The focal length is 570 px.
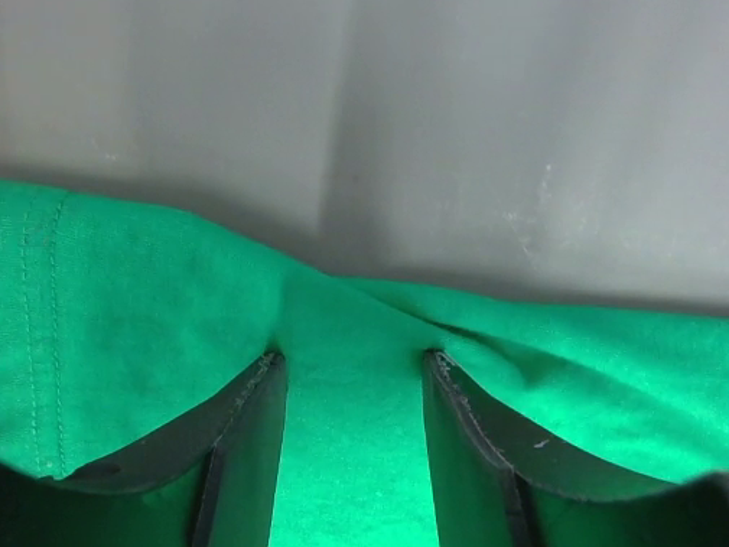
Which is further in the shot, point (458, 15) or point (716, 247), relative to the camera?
point (716, 247)

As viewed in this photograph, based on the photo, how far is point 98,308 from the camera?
0.451ft

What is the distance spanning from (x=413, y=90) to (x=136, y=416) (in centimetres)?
11.0

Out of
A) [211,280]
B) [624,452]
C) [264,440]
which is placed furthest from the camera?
[624,452]

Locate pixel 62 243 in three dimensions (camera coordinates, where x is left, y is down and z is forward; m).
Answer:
(0.070, -0.007, 0.128)

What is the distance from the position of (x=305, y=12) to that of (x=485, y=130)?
0.149 ft

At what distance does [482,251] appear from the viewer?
0.451 feet

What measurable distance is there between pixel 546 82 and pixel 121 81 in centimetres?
8.9

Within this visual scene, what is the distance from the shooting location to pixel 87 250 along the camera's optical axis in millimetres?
130

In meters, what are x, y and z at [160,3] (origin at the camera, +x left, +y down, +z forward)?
(0.040, -0.053, 0.111)

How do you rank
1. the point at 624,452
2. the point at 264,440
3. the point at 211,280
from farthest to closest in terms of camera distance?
the point at 624,452 → the point at 211,280 → the point at 264,440

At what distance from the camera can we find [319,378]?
0.151 meters

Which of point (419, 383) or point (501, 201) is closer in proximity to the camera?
point (501, 201)

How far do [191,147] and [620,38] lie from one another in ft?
0.308

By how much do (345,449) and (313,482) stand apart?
0.65 inches

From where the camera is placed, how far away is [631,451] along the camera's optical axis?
162 millimetres

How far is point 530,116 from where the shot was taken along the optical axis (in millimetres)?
125

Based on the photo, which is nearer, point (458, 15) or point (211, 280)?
point (458, 15)

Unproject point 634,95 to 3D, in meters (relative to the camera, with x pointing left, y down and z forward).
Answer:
(-0.059, -0.038, 0.124)

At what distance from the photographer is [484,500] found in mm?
79

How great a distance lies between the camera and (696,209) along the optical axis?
136 millimetres

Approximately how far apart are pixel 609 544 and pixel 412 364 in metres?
0.104

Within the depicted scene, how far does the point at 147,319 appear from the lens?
0.458ft
